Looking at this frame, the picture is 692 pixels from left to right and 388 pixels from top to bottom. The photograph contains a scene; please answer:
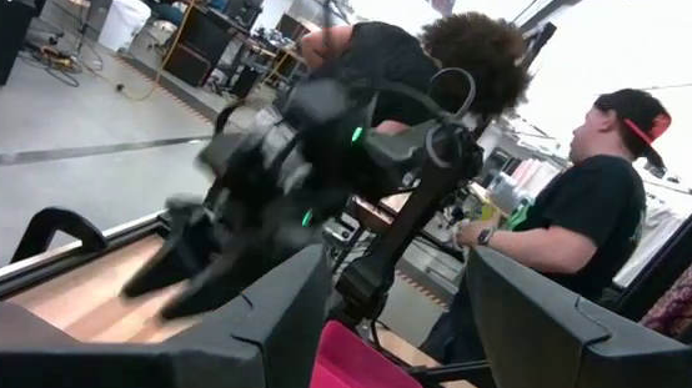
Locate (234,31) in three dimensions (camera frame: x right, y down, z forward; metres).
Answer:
(-1.376, -2.007, 5.063)

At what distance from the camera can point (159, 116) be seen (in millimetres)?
3849

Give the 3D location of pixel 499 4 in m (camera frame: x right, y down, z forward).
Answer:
(1.640, -2.033, 4.244)

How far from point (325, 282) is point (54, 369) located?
66 millimetres

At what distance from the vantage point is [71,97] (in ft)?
10.37

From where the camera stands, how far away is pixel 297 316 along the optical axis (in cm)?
7.4

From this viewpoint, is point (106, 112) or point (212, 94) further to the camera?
point (212, 94)

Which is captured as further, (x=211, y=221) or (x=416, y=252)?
(x=416, y=252)

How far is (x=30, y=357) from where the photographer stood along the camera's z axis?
36mm

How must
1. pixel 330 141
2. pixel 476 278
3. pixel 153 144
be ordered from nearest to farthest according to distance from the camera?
pixel 476 278, pixel 330 141, pixel 153 144

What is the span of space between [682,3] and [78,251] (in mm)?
4034

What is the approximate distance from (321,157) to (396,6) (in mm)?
4959

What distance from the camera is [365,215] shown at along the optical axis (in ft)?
5.49

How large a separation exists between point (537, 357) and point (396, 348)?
2.615 feet

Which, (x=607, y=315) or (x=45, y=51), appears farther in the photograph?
(x=45, y=51)

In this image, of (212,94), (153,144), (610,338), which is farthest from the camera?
(212,94)

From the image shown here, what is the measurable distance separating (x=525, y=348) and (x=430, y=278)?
3.89 metres

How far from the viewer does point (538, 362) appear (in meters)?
0.07

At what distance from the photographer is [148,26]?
502.1 cm

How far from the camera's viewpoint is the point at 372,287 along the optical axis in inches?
26.13

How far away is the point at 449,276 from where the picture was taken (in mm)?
3981

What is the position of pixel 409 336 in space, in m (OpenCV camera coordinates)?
(0.441, 0.992, 2.795)

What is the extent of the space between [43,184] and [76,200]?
0.17 meters
